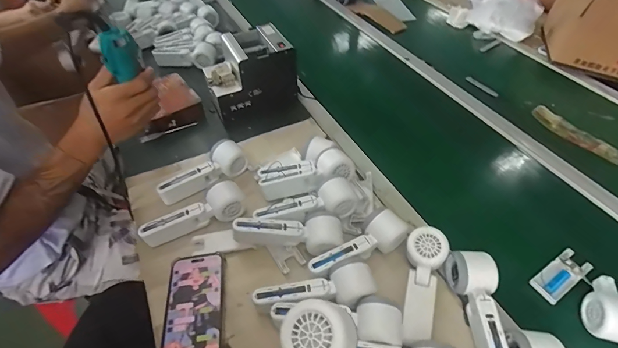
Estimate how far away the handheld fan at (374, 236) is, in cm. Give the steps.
Opposite edges: (314, 274), (397, 215)
Real size ≈ 15.4 cm
Apparent size = √((397 − 314)² + (274 − 215)²) = 102 px
Focal length ≈ 330 px
Depth = focal length × real size ÷ apparent size = 330 × 15.4 ÷ 102 = 49.8 cm
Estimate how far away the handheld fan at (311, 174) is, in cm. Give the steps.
Opposite edges: (259, 187), (352, 162)
Real size ≈ 17.5 cm
Apparent size = √((352 − 259)² + (187 − 162)²) = 96 px
Depth = focal length × real size ÷ apparent size = 330 × 17.5 ÷ 96 = 60.2 cm
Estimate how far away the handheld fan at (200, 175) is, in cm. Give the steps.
Opposite edges: (157, 193), (242, 150)
Real size ≈ 17.4 cm
Apparent size = √((242 − 157)² + (193 − 150)²) = 95 px
Depth = focal length × real size ÷ apparent size = 330 × 17.4 ÷ 95 = 60.4 cm
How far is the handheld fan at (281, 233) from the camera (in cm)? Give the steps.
Opposite edges: (233, 237), (342, 234)
Real size ≈ 16.9 cm
Apparent size = √((342 − 233)² + (237 − 234)²) = 109 px
Depth = focal length × real size ÷ apparent size = 330 × 16.9 ÷ 109 = 51.2 cm
